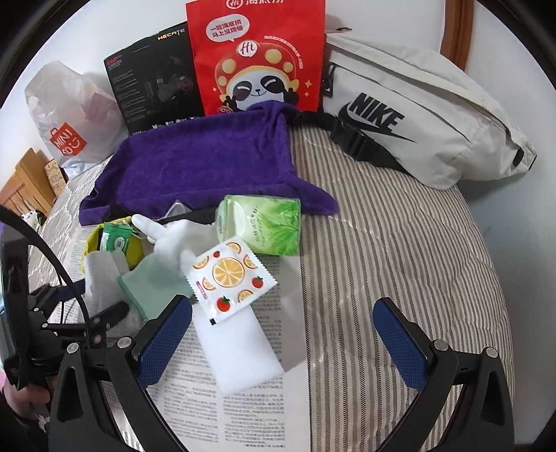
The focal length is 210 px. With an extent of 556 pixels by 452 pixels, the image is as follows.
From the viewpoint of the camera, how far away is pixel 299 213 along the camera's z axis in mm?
197

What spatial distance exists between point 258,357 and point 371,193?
23.8 centimetres

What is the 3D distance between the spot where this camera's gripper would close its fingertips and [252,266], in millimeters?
55

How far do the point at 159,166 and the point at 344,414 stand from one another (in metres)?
0.414

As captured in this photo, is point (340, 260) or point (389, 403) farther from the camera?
point (340, 260)

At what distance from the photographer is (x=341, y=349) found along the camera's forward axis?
16.2 centimetres

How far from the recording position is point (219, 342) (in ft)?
0.457

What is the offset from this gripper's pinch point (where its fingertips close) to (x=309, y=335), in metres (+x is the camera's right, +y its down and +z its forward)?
(0.022, 0.049, 0.042)

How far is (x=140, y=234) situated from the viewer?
0.212 metres

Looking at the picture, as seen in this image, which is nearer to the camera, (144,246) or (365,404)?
(365,404)

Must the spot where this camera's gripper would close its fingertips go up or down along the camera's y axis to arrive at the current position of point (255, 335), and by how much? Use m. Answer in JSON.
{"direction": "down", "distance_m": 0.036}

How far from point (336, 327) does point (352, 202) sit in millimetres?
154

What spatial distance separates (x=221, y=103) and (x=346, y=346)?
1.390ft

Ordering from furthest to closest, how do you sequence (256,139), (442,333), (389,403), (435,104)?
(256,139) > (435,104) > (442,333) > (389,403)

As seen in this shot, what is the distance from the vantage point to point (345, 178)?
0.923ft

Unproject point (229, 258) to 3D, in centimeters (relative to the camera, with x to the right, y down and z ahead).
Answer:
(-4.6, 1.9, 18.0)

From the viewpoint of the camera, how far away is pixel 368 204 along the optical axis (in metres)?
0.253

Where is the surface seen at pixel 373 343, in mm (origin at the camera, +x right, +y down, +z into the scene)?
(82, 97, 163)

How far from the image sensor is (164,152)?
32.6 cm

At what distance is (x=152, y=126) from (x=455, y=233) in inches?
23.87

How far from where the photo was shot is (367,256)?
0.213 meters

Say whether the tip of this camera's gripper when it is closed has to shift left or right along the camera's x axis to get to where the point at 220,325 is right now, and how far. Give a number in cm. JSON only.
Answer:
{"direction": "left", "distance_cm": 4.8}

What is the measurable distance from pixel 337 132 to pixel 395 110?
107 mm

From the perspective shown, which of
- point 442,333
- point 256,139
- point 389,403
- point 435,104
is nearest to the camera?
point 389,403

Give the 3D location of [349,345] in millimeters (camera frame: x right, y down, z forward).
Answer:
(59, 95, 164)

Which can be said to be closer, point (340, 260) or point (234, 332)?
point (234, 332)

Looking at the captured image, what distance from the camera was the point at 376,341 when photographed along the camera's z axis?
164 mm
